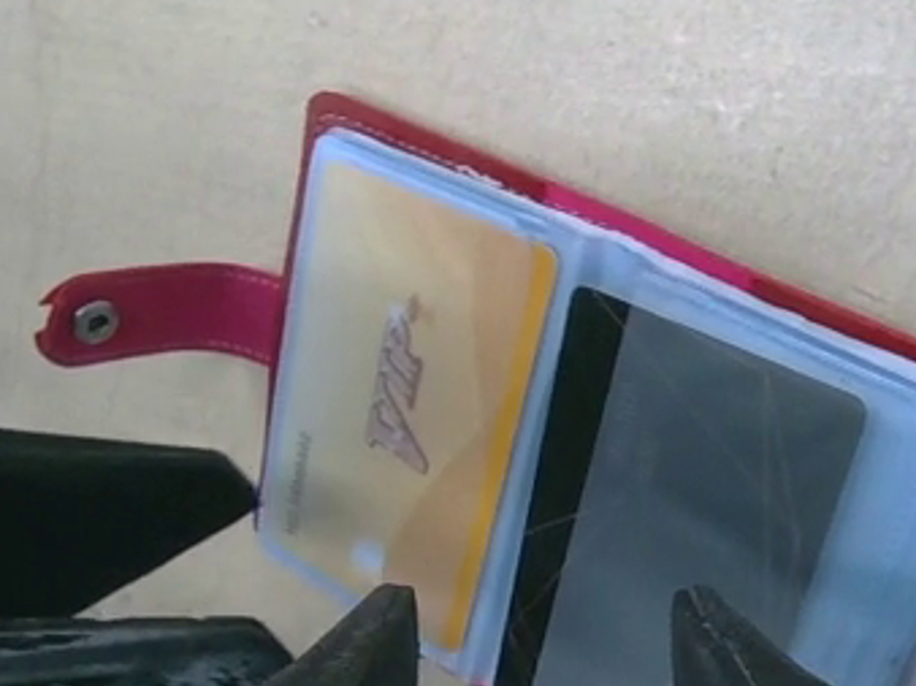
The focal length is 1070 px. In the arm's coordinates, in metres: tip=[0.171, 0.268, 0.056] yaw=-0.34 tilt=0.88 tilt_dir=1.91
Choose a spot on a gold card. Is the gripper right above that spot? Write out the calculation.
Gold card: at (415, 318)
Spot straight below the gripper: (676, 546)
Gap right in the image ~ -0.056 m
Gap up in the image ~ 0.035 m
Image right, in the arm's axes = (cos(yaw), sin(yaw)) = (cos(-0.34), sin(-0.34)) = (0.943, -0.333)
Image up, in the arm's axes = (-sin(yaw), cos(yaw)) = (0.333, 0.943)
Move = gap right * image right + gap up * image up = -0.056 * (0.943, -0.333) + 0.035 * (0.333, 0.943) = (-0.041, 0.052) m
New position = tip + move = (0.171, 0.268) + (-0.041, 0.052) = (0.130, 0.320) m
Distance to move = sqrt((-0.041)**2 + 0.052**2) = 0.066 m
Lined up (within 0.02 m)? 0.066 >= 0.02, so no
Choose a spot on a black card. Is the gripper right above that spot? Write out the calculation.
Black card: at (692, 467)
Spot straight below the gripper: (676, 546)
Gap right in the image ~ 0.003 m
Gap up in the image ~ 0.014 m
Image right, in the arm's axes = (cos(yaw), sin(yaw)) = (cos(-0.34), sin(-0.34)) = (0.943, -0.333)
Image up, in the arm's axes = (-sin(yaw), cos(yaw)) = (0.333, 0.943)
Move = gap right * image right + gap up * image up = 0.003 * (0.943, -0.333) + 0.014 * (0.333, 0.943) = (0.007, 0.012) m
New position = tip + move = (0.171, 0.268) + (0.007, 0.012) = (0.178, 0.280) m
Distance to move = sqrt(0.007**2 + 0.012**2) = 0.014 m
Lined up (within 0.02 m)? 0.014 < 0.02, so yes
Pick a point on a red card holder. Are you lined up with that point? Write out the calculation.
Red card holder: at (174, 305)
Spot straight below the gripper: (676, 546)
Gap right in the image ~ -0.113 m
Gap up in the image ~ 0.037 m
Image right, in the arm's axes = (cos(yaw), sin(yaw)) = (cos(-0.34), sin(-0.34)) = (0.943, -0.333)
Image up, in the arm's axes = (-sin(yaw), cos(yaw)) = (0.333, 0.943)
Move = gap right * image right + gap up * image up = -0.113 * (0.943, -0.333) + 0.037 * (0.333, 0.943) = (-0.094, 0.073) m
New position = tip + move = (0.171, 0.268) + (-0.094, 0.073) = (0.077, 0.341) m
Distance to move = sqrt((-0.094)**2 + 0.073**2) = 0.119 m
Lined up (within 0.02 m)? 0.119 >= 0.02, so no
